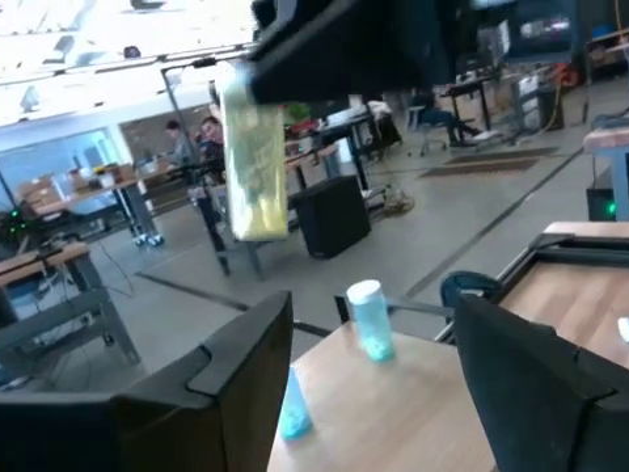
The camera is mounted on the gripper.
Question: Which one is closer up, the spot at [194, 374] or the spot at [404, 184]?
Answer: the spot at [194, 374]

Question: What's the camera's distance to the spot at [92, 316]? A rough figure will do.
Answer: 10ft

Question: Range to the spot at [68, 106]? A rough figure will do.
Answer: 16ft

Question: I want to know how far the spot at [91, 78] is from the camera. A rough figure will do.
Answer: 17ft

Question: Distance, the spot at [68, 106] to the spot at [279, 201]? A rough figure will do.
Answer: 19ft

